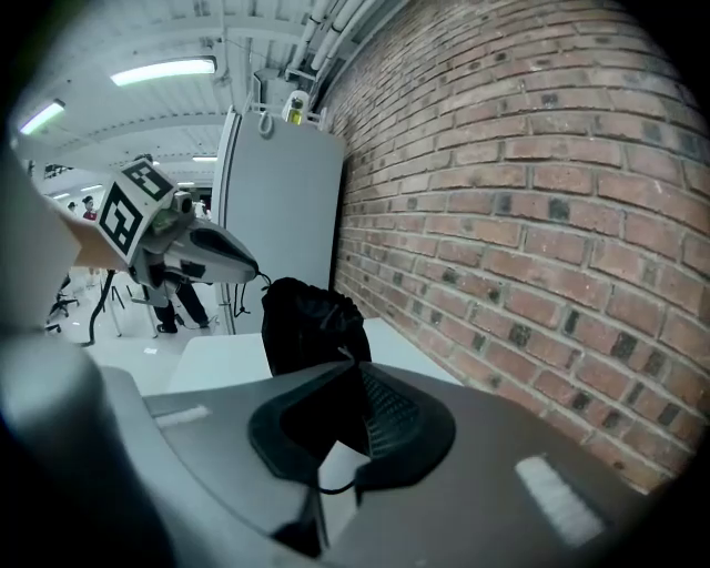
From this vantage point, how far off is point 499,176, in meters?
Roughly 0.244 meters from the viewpoint.

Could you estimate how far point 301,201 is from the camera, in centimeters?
It's 67.7 centimeters away.

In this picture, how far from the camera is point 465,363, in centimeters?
It's 33.1 centimeters away.

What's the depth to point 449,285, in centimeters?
It's 37.3 centimeters away.

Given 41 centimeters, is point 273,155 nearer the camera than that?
no

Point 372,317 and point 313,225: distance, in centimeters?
About 49.3 centimeters.

